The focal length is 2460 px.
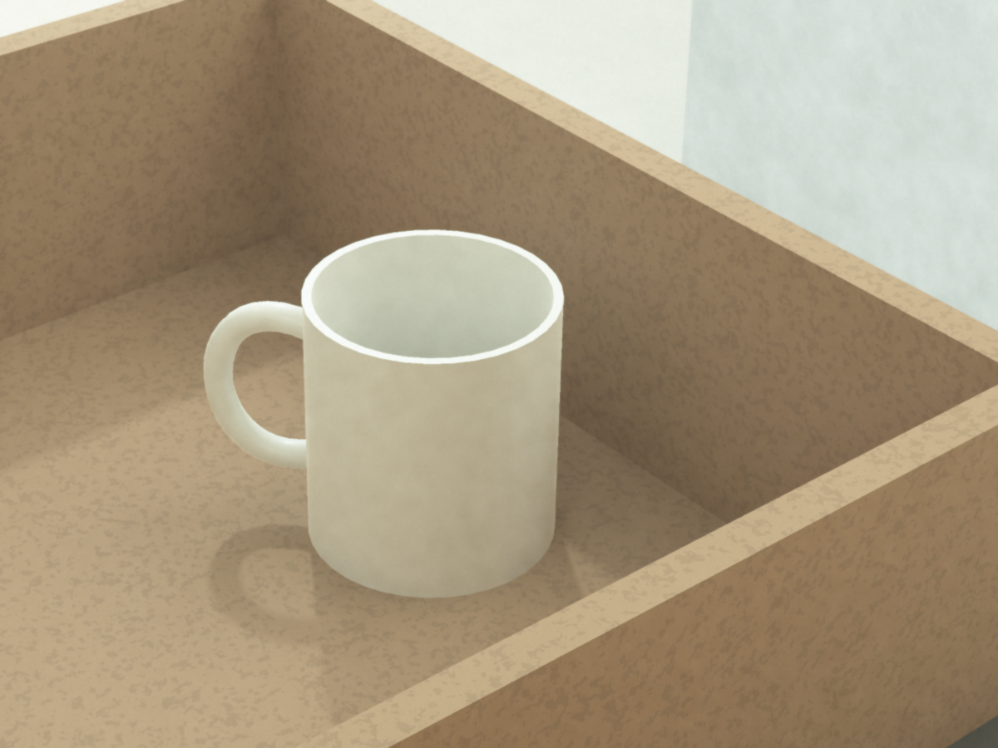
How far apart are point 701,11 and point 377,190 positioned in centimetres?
173.0

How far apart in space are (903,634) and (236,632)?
0.220 meters

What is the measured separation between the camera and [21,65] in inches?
35.47

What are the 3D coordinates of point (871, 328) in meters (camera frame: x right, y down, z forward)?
(0.116, -0.014, 0.766)

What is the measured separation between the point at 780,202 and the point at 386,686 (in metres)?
1.893

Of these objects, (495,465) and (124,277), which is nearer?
(495,465)

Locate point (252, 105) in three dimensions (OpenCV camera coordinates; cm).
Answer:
(-9.8, -10.7, 98.2)

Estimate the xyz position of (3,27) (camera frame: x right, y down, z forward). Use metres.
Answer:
(-0.406, -0.284, 2.016)

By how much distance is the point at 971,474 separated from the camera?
27.65 inches

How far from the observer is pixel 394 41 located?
913 mm

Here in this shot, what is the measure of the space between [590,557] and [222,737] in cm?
15.0

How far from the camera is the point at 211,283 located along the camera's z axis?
38.92 inches

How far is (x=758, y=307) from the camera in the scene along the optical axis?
2.638 ft

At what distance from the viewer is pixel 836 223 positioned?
255.2 cm

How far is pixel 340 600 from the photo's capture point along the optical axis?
81.6 centimetres

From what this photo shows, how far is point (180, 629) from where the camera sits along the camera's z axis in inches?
31.54

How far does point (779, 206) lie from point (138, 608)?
1879 millimetres

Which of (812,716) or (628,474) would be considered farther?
(628,474)

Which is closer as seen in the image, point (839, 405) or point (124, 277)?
point (839, 405)

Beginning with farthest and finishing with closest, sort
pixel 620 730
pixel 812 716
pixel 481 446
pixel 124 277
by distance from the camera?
pixel 124 277
pixel 481 446
pixel 812 716
pixel 620 730

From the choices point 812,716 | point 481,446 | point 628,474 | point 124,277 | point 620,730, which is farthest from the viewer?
point 124,277

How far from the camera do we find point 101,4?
6.753 feet

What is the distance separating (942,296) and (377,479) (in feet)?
5.649
